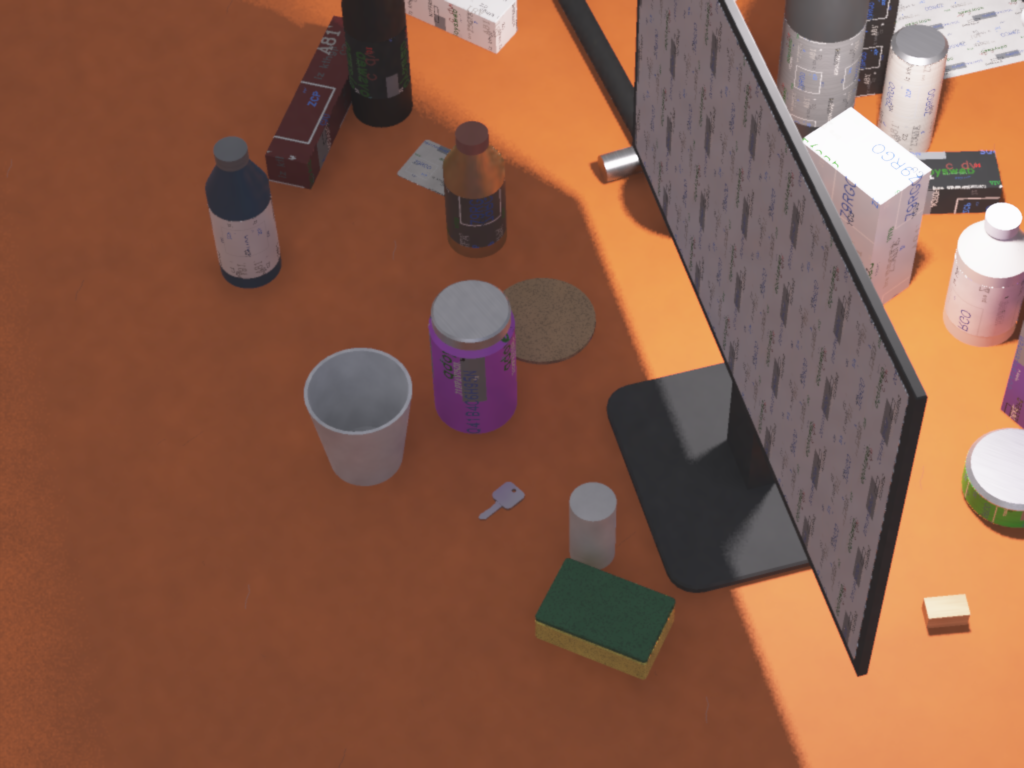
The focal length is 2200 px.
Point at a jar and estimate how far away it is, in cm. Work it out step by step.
Pixel: (473, 356)
Edge pixels: (431, 358), (515, 355)
Span in pixels = sqrt((515 - 431)**2 + (358 - 355)**2) = 84 px
Physical span ~ 7.1 cm
Depth = focal length * physical span / span in pixels = 2200 * 7.1 / 84 = 186.0 cm
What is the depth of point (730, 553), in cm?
184.4
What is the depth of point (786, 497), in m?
1.721
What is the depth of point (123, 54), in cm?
223.0
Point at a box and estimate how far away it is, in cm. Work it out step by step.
Pixel: (313, 114)
Edge pixels: (295, 94), (344, 117)
Span in pixels = sqrt((344 - 295)**2 + (117 - 94)**2) = 54 px
Physical span ~ 5.3 cm
Depth = focal length * physical span / span in pixels = 2200 * 5.3 / 54 = 215.9 cm
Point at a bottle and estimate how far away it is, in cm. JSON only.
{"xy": [987, 279], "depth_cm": 190.9}
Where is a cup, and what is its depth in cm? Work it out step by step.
Pixel: (359, 406)
Edge pixels: (341, 351), (392, 474)
Span in pixels = sqrt((392 - 341)**2 + (474 - 351)**2) = 133 px
Physical span ~ 11.5 cm
Depth = focal length * physical span / span in pixels = 2200 * 11.5 / 133 = 190.2 cm
